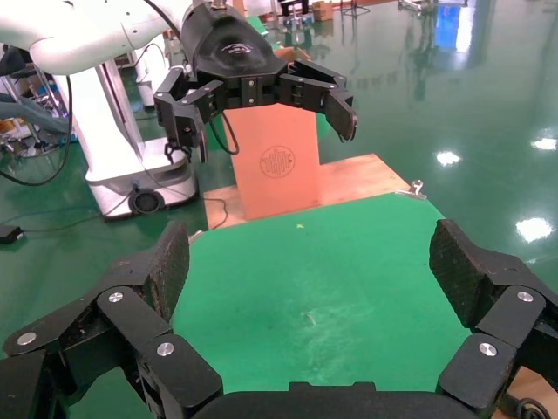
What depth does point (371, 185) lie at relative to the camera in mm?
1546

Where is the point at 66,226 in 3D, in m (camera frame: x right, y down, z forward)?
(-1.194, 0.096, 2.153)

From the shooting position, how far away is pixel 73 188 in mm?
2494

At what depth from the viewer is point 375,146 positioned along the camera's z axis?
1.955m

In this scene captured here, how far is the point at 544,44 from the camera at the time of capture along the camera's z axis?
300.1 centimetres

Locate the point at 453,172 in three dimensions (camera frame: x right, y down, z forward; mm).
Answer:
(799, -169, 1717)

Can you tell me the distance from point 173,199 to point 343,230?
1468mm

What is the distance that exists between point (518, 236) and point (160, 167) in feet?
5.396

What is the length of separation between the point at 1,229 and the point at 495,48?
3.721 meters

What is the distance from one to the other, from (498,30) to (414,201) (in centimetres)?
343.9

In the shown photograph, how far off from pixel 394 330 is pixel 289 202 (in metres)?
0.928

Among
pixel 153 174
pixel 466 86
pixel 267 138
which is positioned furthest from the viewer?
pixel 466 86

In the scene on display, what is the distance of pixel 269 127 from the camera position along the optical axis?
4.286 ft

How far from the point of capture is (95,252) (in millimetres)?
1938

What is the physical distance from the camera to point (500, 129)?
198.7cm

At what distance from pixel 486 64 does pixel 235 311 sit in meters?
2.947

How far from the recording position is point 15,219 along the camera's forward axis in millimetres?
2266

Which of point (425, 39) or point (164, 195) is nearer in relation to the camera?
point (164, 195)

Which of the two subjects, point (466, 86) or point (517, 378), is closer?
point (517, 378)

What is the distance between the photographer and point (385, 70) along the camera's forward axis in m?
2.852

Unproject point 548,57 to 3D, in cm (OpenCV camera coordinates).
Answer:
(201.9, -113.9, 278.6)

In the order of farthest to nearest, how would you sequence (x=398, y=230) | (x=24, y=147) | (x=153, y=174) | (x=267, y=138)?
1. (x=24, y=147)
2. (x=153, y=174)
3. (x=267, y=138)
4. (x=398, y=230)

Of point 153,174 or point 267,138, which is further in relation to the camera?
point 153,174
